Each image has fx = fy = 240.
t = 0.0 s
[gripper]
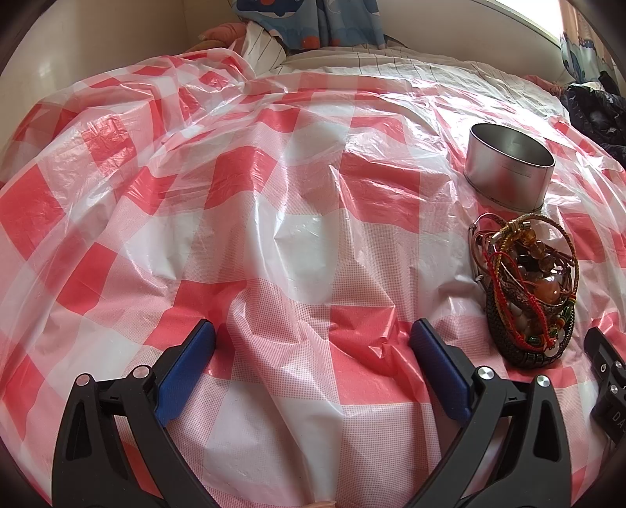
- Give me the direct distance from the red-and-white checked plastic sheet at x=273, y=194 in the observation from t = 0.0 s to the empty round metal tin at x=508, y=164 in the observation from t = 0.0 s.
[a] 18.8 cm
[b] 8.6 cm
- a
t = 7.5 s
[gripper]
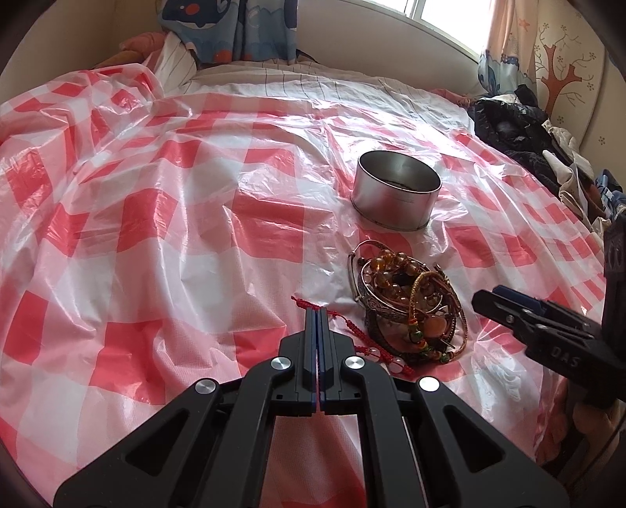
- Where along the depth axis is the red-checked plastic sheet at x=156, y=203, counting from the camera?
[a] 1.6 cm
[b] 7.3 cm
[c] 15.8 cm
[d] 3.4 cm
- c
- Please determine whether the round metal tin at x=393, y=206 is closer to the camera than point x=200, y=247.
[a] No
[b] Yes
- a
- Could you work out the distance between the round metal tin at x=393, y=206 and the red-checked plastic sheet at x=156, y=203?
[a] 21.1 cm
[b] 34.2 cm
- a
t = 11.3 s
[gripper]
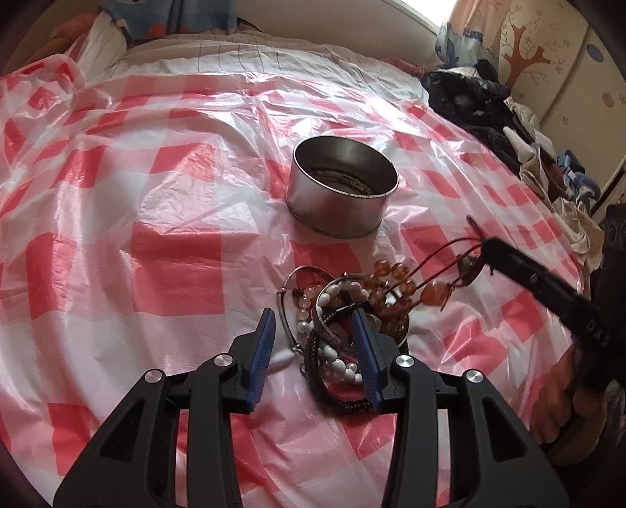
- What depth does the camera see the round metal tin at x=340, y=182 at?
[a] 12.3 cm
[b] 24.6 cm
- b
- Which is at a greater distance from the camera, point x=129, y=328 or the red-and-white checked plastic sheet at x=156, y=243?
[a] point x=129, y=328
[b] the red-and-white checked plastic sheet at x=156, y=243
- b
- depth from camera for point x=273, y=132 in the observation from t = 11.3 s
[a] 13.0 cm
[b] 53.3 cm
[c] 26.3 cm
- c
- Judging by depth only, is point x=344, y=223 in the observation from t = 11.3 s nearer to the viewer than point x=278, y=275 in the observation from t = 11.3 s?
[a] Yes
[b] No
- b
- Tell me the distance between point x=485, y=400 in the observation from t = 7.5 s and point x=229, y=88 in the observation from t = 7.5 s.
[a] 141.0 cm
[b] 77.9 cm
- b
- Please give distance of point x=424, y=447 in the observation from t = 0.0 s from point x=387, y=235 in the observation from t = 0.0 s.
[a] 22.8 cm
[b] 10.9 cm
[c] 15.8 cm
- b
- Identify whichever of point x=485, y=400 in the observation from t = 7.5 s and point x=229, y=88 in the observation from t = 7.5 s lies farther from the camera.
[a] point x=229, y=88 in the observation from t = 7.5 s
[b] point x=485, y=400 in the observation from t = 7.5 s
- a
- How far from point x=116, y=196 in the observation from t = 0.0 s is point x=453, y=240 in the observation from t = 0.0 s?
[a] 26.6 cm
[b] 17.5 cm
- a
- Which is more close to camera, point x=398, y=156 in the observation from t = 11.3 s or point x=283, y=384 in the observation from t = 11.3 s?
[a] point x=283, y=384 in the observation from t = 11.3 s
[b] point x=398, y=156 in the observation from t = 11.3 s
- a
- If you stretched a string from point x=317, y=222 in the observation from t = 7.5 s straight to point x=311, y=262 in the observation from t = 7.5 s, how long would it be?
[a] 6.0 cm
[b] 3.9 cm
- b
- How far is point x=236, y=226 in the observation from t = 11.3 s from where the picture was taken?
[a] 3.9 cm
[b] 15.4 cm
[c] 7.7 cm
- b
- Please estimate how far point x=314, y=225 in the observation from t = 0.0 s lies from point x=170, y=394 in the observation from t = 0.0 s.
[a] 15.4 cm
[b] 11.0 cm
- b
